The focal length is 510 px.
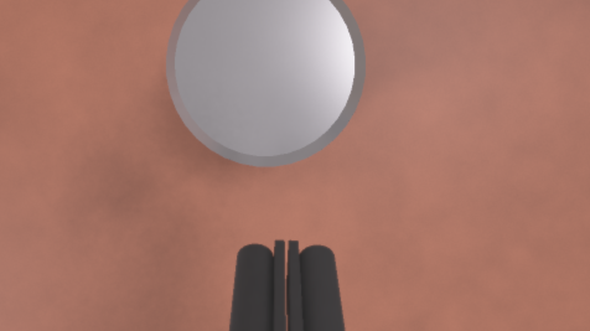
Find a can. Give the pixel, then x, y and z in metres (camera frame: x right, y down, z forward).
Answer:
(265, 65), at (-0.009, -0.032, 0.163)

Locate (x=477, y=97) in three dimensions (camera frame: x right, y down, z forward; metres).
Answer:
(0.101, -0.038, 0.283)

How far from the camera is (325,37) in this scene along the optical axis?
0.162 m

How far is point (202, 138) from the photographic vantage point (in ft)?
0.554

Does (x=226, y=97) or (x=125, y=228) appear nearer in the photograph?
(x=226, y=97)

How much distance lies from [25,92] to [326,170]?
17.8 cm

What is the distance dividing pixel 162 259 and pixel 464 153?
0.605 feet

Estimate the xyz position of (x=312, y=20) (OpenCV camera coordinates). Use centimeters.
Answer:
(0.6, -4.6, 16.1)

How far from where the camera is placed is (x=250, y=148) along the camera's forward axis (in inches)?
6.55

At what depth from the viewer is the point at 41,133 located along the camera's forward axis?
0.291 meters

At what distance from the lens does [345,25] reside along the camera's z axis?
0.529 feet

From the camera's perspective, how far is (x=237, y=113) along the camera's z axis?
0.165 meters

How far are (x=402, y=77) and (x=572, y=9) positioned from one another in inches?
3.81

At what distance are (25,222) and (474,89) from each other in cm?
26.9

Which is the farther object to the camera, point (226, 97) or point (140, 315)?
point (140, 315)

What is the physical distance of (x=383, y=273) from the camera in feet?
0.971

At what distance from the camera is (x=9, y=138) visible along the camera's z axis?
0.292 metres
